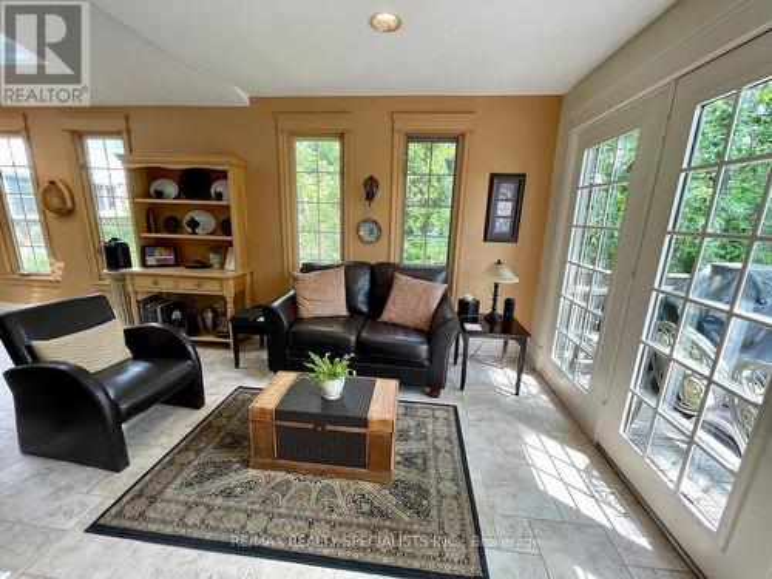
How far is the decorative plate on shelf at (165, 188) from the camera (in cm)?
324.2
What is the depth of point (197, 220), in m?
3.305
